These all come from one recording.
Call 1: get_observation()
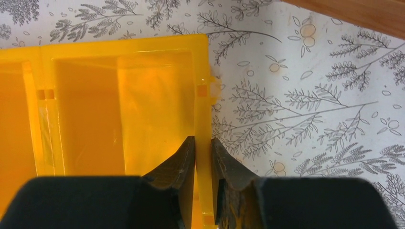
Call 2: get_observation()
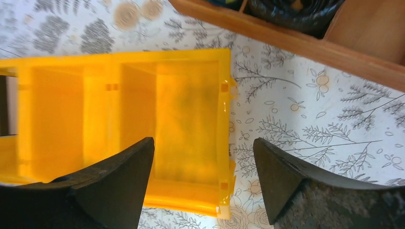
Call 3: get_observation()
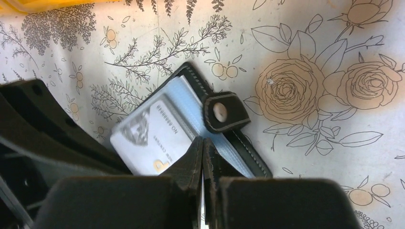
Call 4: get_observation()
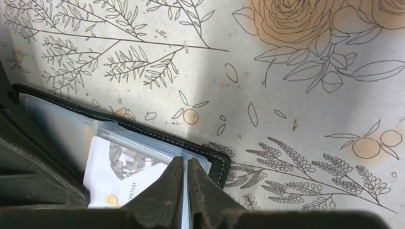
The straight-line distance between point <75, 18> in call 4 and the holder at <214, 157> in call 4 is 119 mm.
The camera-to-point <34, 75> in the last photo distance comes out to 186 mm.
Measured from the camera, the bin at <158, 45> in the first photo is 131 mm away.
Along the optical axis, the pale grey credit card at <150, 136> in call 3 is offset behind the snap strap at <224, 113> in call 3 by 22 mm.
